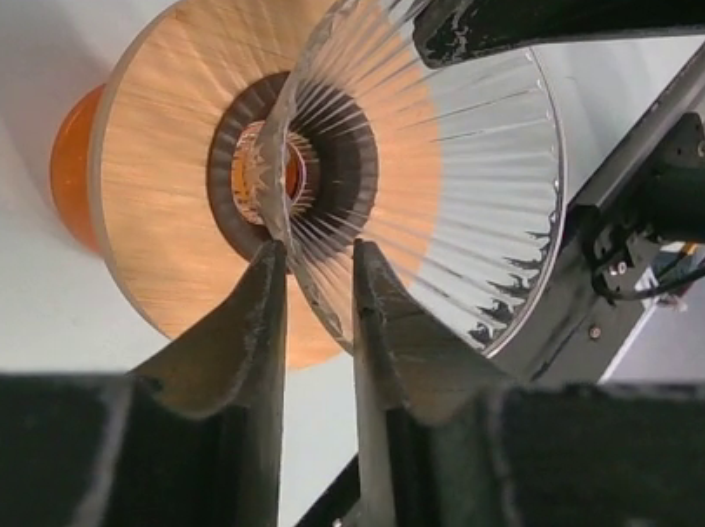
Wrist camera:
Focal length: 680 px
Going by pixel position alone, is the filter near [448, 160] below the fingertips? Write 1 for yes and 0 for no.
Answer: 0.
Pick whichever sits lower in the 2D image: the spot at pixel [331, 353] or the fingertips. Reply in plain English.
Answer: In the 2D image, the spot at pixel [331, 353] appears lower than the fingertips.
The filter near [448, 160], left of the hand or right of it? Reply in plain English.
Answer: With the gripper as reference, the filter near [448, 160] sits to the right.
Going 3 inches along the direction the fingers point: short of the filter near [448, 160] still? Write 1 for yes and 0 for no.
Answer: 0
